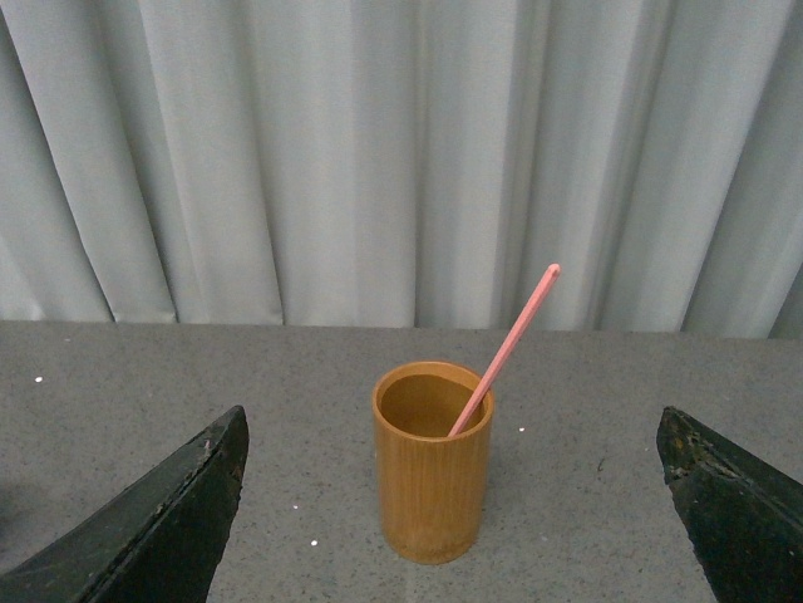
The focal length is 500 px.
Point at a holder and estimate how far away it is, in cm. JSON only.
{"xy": [433, 461], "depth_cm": 31.5}
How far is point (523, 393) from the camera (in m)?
0.539
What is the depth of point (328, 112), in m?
0.521
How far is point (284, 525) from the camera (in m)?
0.399
